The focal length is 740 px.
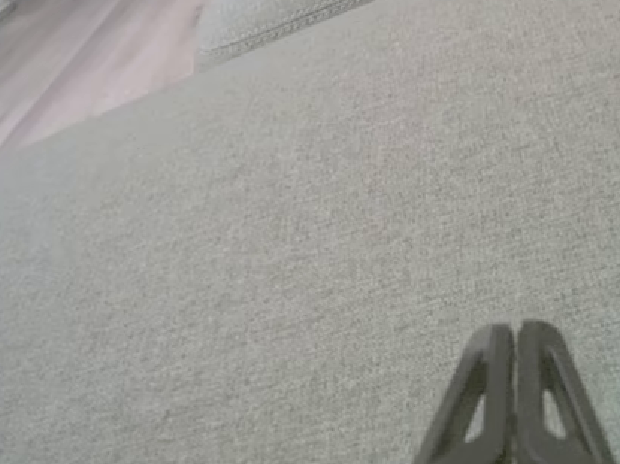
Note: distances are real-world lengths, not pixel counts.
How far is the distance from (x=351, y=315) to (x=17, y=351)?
0.403 ft

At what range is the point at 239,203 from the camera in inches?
10.41

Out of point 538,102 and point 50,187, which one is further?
point 50,187

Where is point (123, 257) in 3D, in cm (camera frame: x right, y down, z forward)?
(-6.0, 0.9, 27.3)

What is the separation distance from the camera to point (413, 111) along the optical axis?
257 millimetres

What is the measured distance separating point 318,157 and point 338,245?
0.05m

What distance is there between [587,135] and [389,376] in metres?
0.09

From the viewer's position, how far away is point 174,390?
0.21 m

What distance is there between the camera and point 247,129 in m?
0.31

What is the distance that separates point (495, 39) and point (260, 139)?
0.315ft

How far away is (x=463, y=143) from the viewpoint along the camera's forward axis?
227 mm

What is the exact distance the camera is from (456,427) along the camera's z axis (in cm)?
8.1

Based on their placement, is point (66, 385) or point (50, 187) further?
point (50, 187)

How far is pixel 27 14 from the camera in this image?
3.15 m

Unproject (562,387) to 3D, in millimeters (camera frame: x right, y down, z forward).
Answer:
(30, 19, 84)

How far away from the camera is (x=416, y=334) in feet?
0.58

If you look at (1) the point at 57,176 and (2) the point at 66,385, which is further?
(1) the point at 57,176

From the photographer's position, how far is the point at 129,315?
0.24m

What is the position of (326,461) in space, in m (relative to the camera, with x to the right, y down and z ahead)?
(0.003, 0.051, 0.165)

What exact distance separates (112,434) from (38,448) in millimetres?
26
